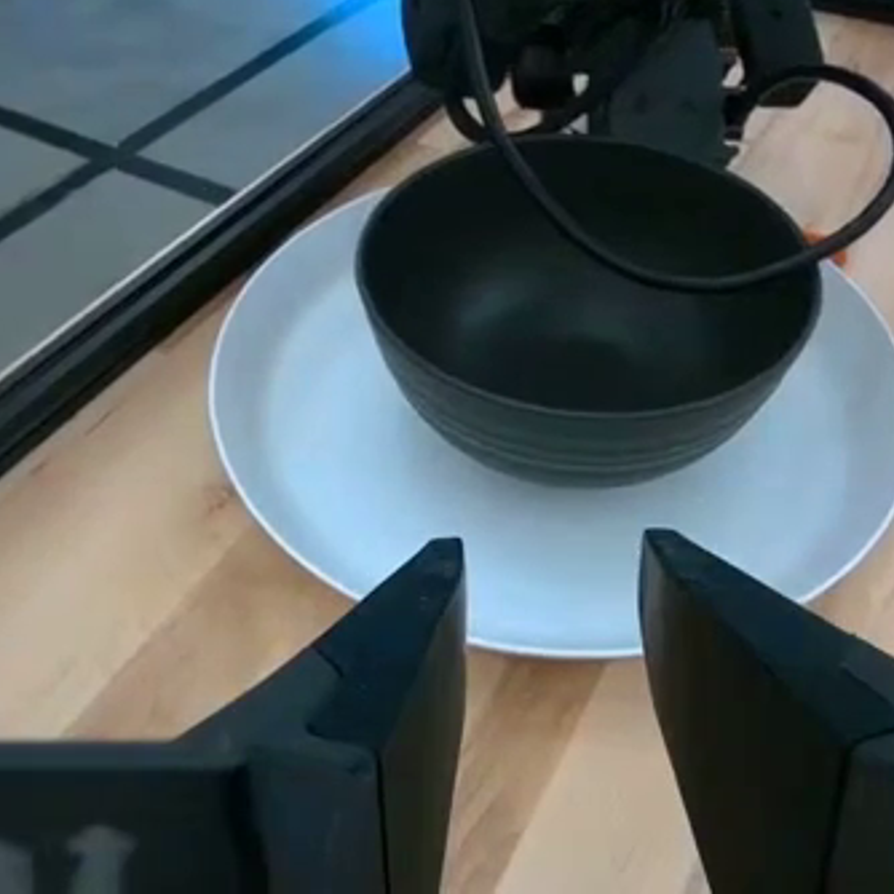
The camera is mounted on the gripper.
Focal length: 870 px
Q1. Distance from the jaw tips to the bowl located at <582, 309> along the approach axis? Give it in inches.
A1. roughly 9.5 in

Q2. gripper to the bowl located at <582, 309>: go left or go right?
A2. right

